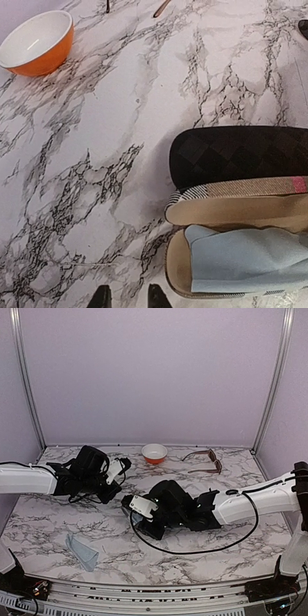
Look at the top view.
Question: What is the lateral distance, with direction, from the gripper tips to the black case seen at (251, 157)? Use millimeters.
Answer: 97 right

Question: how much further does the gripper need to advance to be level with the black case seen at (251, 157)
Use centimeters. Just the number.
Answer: 9.5

